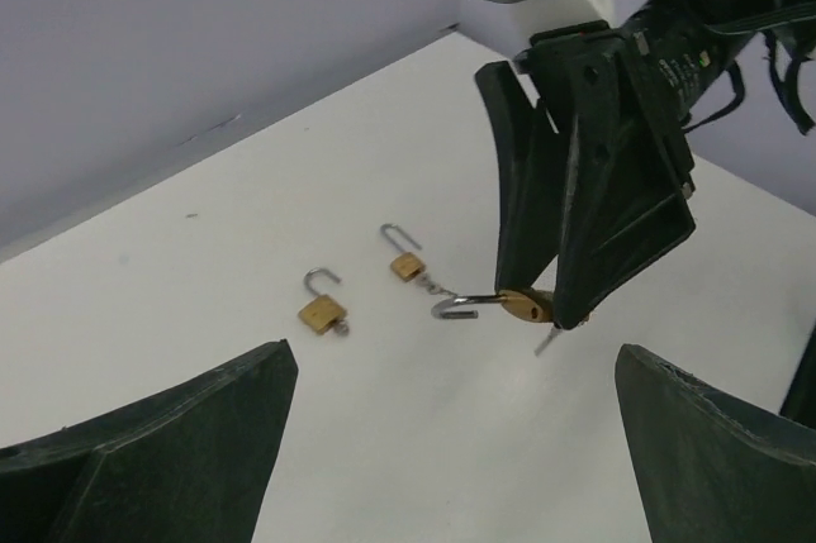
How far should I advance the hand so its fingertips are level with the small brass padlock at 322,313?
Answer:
24.2 cm
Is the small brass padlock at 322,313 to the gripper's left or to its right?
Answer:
Left
